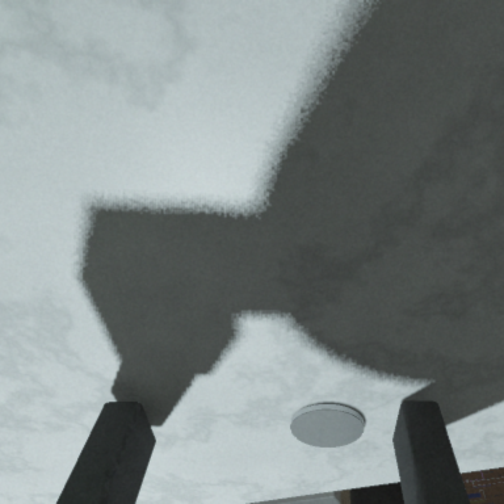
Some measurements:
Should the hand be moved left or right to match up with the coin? right
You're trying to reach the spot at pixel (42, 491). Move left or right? left
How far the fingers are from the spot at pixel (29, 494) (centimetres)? 12.5
